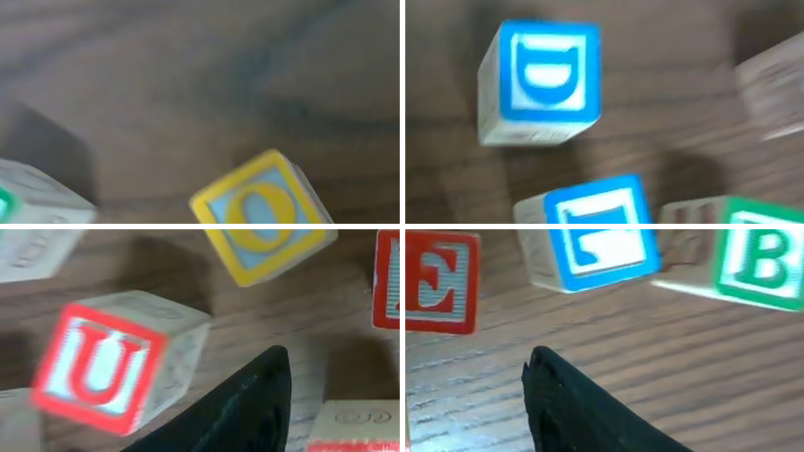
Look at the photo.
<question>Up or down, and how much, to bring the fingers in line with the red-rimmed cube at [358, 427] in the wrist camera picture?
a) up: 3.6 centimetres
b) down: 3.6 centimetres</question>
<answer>b</answer>
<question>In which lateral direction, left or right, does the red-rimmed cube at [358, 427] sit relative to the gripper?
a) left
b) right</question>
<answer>a</answer>
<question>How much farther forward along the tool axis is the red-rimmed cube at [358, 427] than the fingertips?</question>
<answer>1.2 centimetres</answer>
